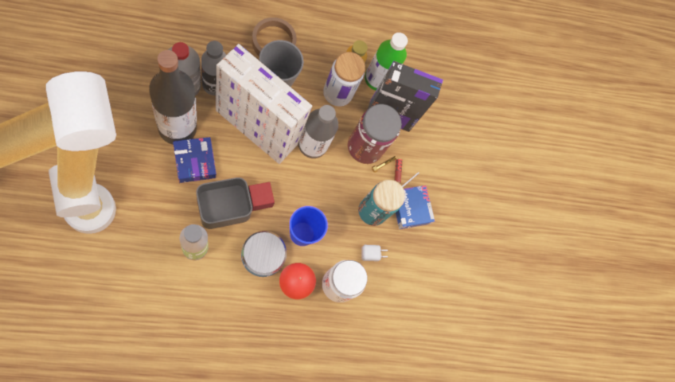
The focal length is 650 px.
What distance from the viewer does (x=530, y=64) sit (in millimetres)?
1479

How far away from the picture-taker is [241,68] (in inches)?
44.02

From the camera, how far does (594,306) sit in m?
1.352

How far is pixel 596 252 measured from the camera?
1386 millimetres

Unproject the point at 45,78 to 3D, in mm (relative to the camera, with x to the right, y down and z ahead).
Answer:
(-570, -220, 1263)

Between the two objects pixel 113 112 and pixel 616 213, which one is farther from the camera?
pixel 616 213

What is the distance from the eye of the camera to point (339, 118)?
4.449ft

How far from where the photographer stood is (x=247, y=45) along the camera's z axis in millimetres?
1360

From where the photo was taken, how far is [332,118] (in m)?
1.162

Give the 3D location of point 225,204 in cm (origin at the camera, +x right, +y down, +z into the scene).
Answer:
(-21.8, 2.7, 126.1)

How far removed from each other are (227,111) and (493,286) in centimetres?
64.2

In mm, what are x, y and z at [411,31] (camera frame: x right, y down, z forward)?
(164, -356, 1443)

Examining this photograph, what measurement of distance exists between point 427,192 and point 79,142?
28.75 inches

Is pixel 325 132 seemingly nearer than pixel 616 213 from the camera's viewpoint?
Yes

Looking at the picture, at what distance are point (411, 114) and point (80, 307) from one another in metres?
0.723

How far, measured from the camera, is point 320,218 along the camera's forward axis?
1221mm

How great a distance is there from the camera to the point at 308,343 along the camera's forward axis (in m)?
1.225

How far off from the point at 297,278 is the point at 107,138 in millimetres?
496

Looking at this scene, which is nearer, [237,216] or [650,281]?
[237,216]

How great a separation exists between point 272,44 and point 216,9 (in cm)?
19.5

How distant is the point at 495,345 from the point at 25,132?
93.7cm
